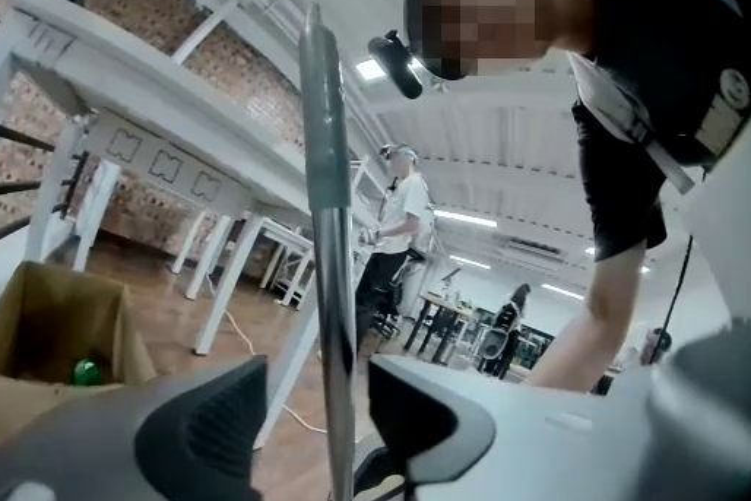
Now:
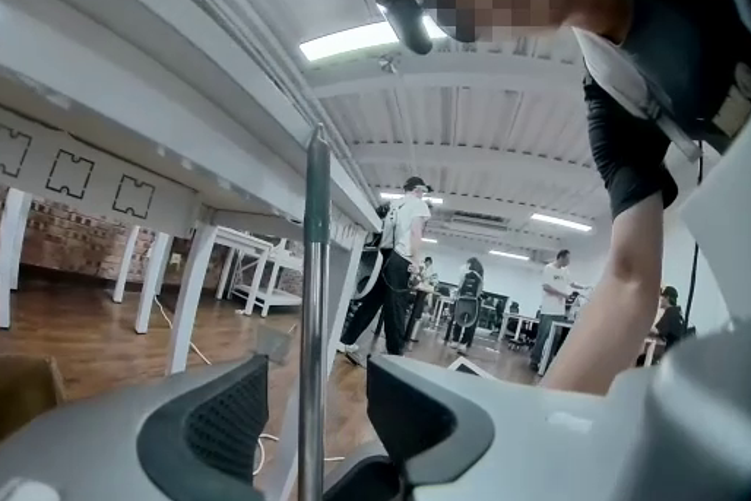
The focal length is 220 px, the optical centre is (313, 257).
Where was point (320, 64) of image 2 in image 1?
[379, 81]
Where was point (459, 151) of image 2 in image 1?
[516, 173]
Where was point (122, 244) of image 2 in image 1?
[187, 226]
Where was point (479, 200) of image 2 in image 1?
[537, 228]
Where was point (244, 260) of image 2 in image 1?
[290, 257]
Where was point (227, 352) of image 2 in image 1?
[259, 330]
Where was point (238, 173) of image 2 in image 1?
[260, 178]
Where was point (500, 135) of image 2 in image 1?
[558, 159]
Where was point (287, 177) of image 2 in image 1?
[289, 182]
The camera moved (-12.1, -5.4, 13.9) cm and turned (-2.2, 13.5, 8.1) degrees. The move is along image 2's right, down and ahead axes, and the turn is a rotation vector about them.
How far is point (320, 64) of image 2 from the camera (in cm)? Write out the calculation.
Same point in image 1: (379, 81)
Lens distortion: too large to triangulate
Depth ≈ 205.6 cm
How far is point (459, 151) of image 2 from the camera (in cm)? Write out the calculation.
Same point in image 1: (516, 173)
Lens distortion: too large to triangulate
Depth ≈ 272.1 cm
